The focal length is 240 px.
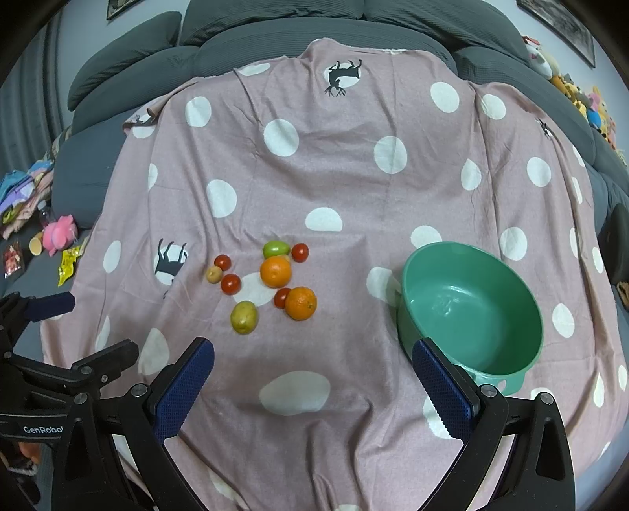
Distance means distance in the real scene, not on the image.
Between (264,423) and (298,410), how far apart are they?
0.124 ft

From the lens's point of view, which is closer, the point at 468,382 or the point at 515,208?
the point at 468,382

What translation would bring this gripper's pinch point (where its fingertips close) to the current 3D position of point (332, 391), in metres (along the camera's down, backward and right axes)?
(0.077, -0.076, 0.017)

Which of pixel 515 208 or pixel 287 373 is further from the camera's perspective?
pixel 515 208

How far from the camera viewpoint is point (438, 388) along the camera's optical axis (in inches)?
3.11

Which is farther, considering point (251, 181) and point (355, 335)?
point (251, 181)

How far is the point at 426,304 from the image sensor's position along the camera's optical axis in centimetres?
31.3

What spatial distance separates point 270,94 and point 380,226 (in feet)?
1.072

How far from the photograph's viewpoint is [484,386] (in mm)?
64

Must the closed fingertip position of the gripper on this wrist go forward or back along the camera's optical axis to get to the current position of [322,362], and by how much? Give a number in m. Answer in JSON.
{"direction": "forward", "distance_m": 0.128}

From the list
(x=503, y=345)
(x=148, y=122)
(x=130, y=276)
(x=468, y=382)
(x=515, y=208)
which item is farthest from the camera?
(x=148, y=122)

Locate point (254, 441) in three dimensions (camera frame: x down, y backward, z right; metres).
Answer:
(0.165, -0.184, -0.057)

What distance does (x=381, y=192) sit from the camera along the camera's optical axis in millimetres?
427

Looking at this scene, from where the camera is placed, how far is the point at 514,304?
0.787ft

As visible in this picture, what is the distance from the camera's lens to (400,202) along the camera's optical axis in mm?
436

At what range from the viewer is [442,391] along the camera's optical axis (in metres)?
0.075

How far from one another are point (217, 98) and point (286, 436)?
541 mm

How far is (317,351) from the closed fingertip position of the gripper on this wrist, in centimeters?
15.2

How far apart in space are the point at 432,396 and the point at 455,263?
29.1cm

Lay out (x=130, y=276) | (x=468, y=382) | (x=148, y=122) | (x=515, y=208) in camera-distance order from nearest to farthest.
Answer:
1. (x=468, y=382)
2. (x=130, y=276)
3. (x=515, y=208)
4. (x=148, y=122)

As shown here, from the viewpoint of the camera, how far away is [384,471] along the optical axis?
15.7 centimetres

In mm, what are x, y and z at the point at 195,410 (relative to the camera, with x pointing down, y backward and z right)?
(139, -189, -116)

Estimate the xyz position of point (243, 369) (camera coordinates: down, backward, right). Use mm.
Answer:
(113, -250, -80)

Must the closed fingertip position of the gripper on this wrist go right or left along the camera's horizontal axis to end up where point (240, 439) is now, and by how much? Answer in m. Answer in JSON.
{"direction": "left", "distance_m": 0.071}

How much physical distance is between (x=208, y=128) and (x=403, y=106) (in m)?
0.365

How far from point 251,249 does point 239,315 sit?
15.9cm

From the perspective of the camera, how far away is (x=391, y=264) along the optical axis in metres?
0.357
